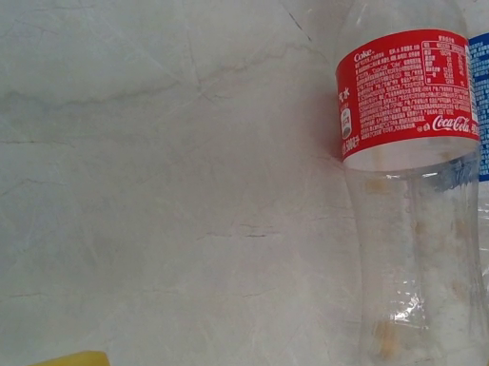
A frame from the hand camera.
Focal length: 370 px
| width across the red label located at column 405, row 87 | 2.2 inches. |
